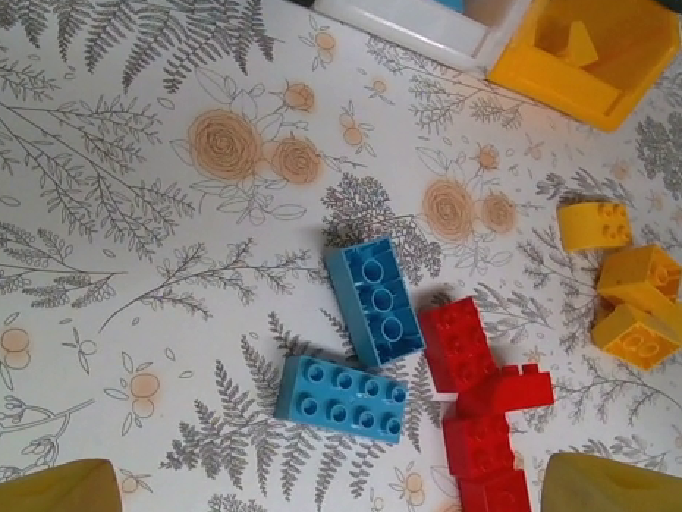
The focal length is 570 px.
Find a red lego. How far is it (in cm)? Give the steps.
Pixel: (459, 358)
Edges: (442, 306), (470, 388)
Span in pixels = √((470 − 442)² + (388 − 306)²) = 87 px
Real span ≈ 4.8 cm
Distance = focal length × real span / span in pixels = 570 × 4.8 / 87 = 31.4 cm
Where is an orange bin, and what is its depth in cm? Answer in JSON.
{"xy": [594, 43], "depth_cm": 43.2}
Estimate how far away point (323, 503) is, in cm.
28.8
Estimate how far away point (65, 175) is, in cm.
26.4
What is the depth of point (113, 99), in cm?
28.1
